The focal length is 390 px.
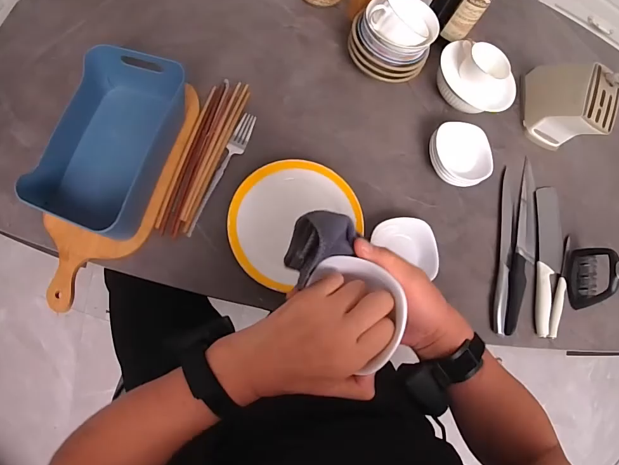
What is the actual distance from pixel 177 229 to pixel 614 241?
2.668ft

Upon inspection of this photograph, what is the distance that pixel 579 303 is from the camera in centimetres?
56.9

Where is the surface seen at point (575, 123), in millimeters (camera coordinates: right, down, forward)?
(488, -194, 575)

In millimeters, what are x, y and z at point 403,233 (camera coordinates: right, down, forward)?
(129, 1, 527)

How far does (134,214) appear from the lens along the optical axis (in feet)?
1.472

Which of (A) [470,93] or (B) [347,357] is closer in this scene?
(B) [347,357]

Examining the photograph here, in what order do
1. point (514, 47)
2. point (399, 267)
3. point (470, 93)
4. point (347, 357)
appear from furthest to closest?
point (514, 47), point (470, 93), point (399, 267), point (347, 357)

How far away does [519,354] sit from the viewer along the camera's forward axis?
1409mm

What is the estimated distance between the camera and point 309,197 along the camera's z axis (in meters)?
0.510

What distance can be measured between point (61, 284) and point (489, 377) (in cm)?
54.8

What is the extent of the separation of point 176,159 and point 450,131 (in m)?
0.409

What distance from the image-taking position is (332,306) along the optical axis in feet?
1.042

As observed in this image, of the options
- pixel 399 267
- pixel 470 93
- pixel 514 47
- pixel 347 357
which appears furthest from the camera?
pixel 514 47

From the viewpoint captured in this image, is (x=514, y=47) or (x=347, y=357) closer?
(x=347, y=357)

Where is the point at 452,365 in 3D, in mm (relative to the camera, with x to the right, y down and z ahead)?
(143, 137, 362)

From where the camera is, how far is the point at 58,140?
0.444 meters

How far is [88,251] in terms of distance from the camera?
48.2 centimetres

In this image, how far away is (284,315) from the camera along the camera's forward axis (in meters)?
0.316

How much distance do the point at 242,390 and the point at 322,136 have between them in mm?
397

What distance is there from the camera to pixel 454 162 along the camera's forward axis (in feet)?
1.832

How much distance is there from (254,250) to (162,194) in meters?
0.155

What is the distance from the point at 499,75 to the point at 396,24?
7.55 inches
